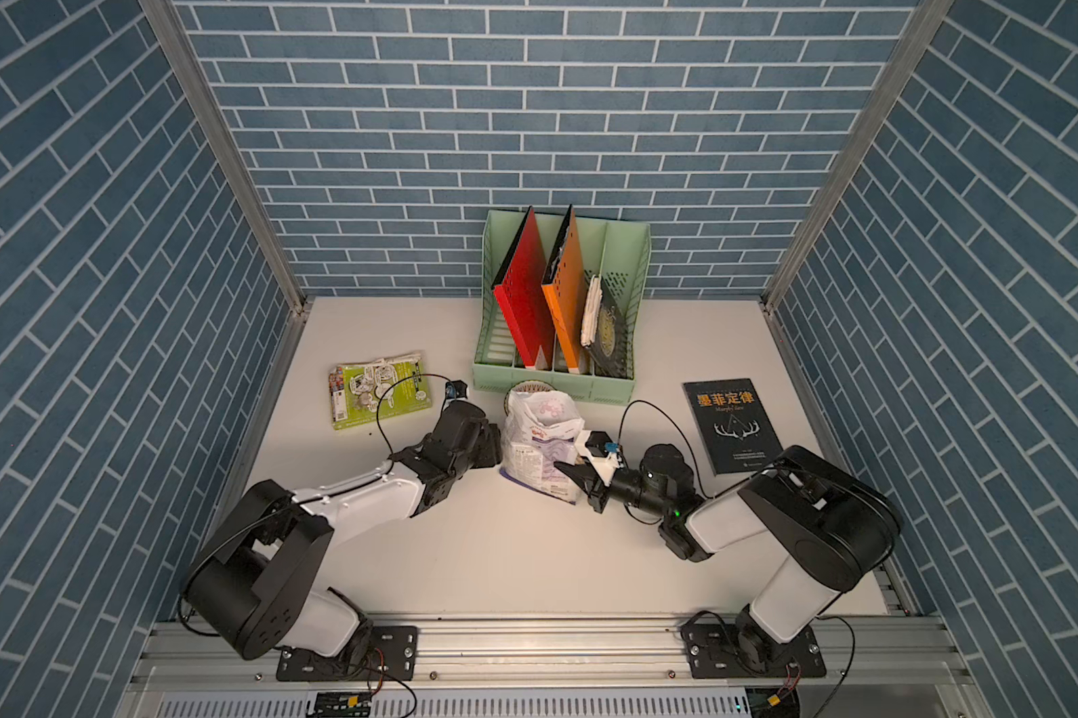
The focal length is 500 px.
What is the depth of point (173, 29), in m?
0.785
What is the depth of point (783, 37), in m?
0.822
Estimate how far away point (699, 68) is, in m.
0.851
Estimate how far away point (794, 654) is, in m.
0.750
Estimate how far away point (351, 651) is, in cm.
64.9
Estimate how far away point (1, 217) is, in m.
0.537
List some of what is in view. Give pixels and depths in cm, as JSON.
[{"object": "black book with antlers", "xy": [738, 437], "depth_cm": 98.5}, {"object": "red folder", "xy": [523, 299], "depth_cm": 86.4}, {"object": "dark patterned book in organizer", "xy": [610, 355], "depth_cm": 99.5}, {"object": "small black electronics board", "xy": [349, 702], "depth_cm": 72.4}, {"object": "orange folder", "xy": [566, 302], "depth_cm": 92.5}, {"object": "mint green file organizer", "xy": [619, 249], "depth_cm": 105.0}]
